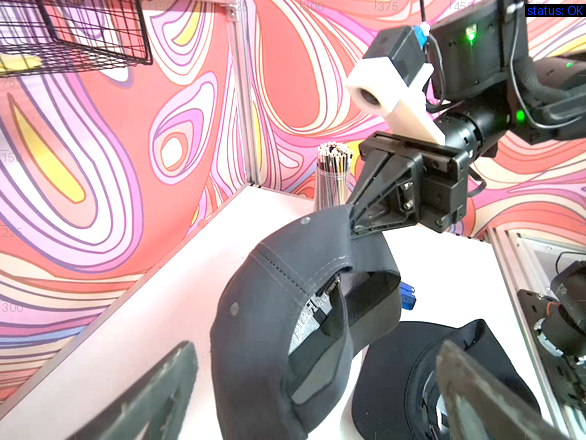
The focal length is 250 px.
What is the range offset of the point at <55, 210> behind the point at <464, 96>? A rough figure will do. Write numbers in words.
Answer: eighteen centimetres
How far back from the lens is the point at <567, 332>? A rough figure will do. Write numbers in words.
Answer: thirty-five centimetres
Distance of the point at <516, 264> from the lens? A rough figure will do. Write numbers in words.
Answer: fifty-three centimetres
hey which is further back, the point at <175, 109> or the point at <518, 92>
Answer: the point at <175, 109>
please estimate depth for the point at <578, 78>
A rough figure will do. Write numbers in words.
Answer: nineteen centimetres
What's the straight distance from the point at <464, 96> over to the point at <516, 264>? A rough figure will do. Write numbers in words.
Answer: fifty-two centimetres
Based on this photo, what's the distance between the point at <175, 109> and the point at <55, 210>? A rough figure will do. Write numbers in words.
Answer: twenty-eight centimetres
